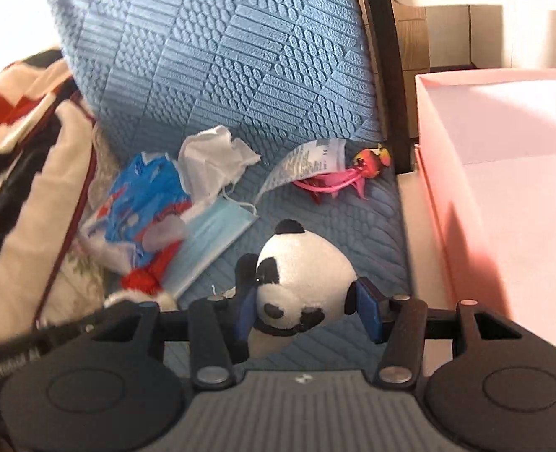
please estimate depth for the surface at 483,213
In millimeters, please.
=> 256 mm
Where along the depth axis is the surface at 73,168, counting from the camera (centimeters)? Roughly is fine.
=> 33 cm
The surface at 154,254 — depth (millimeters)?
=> 354 mm
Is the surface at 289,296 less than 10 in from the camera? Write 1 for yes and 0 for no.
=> 1
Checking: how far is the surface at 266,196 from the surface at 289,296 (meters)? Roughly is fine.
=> 0.25 m
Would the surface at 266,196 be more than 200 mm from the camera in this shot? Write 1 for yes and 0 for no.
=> 1
